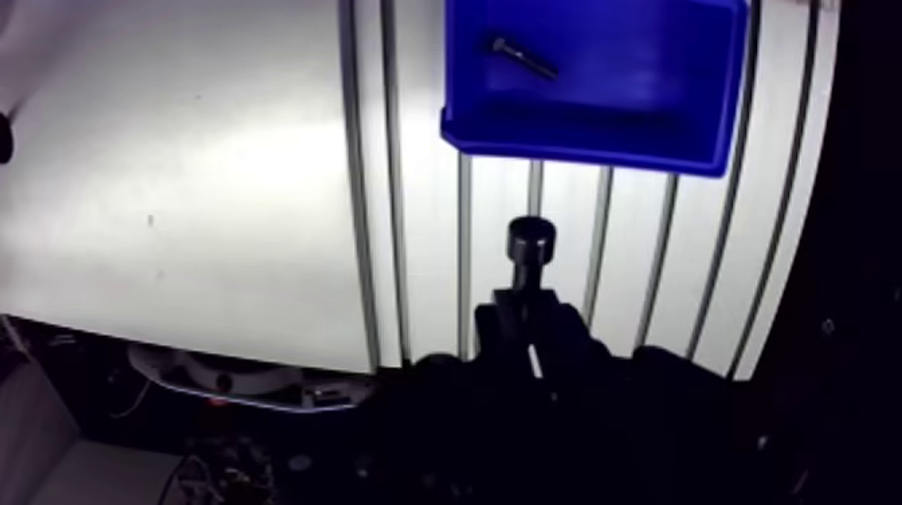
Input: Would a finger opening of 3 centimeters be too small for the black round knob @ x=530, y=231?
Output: no
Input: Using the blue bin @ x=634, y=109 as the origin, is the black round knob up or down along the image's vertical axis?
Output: down
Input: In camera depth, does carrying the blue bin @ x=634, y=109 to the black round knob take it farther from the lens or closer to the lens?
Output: closer
